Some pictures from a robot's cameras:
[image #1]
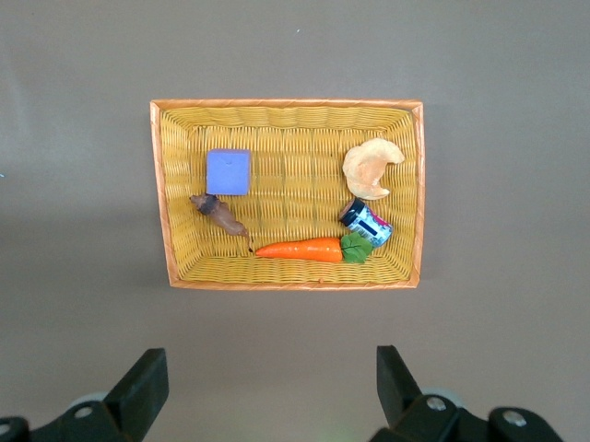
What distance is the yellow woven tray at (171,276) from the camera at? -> About 544 mm.
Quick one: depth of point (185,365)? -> About 645 mm.
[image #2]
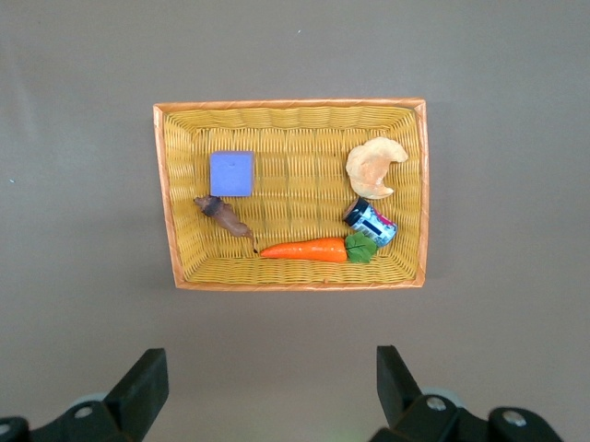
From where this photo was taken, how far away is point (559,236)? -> About 588 mm.
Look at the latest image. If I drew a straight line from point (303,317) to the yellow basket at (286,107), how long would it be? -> About 354 mm.
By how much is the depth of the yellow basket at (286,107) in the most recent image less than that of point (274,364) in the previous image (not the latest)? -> 142 mm.
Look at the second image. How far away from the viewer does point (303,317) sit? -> About 626 mm.
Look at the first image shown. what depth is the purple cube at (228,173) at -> About 523 mm.
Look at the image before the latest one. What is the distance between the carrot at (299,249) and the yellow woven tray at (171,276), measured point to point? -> About 204 mm.
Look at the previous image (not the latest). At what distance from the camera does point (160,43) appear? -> About 547 mm.
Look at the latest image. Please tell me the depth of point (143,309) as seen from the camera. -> About 633 mm.
